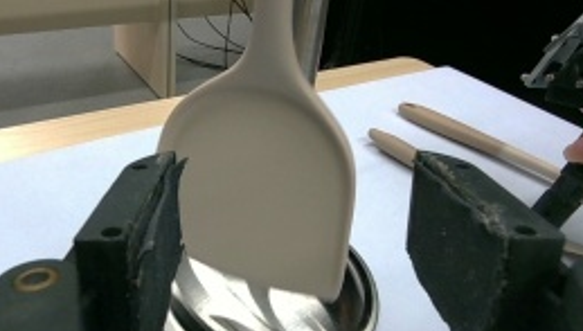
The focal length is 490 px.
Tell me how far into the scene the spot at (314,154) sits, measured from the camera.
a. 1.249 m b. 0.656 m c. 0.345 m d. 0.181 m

d

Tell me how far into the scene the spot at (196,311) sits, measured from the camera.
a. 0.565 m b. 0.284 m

b

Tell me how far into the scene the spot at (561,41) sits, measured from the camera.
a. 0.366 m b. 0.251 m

a

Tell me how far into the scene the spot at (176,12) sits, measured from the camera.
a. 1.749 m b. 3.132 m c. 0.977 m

a

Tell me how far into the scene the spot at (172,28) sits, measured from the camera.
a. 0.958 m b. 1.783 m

b

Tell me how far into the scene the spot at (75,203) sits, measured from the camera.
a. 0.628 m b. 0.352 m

b

